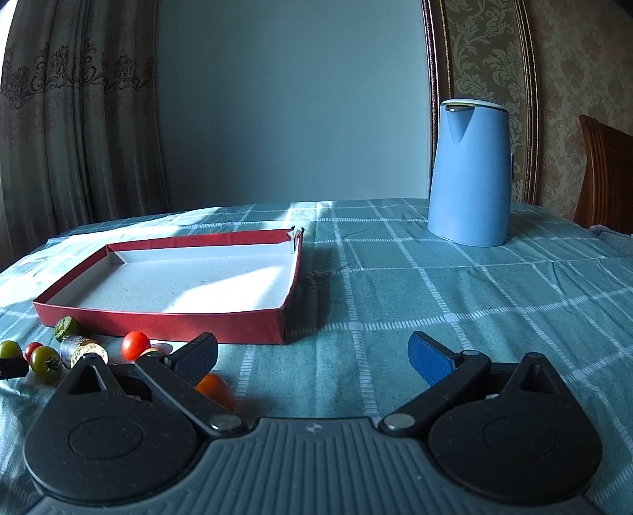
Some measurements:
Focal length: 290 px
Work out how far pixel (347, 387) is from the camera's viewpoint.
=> Close to 18.9 cm.
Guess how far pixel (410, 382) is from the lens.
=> About 18.8 cm from the camera.
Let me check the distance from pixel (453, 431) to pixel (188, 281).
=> They're about 34.7 cm apart.
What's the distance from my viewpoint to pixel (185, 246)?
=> That's 39.9 cm.
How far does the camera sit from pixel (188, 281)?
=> About 34.4 cm.
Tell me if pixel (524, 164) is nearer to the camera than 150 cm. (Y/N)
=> Y.
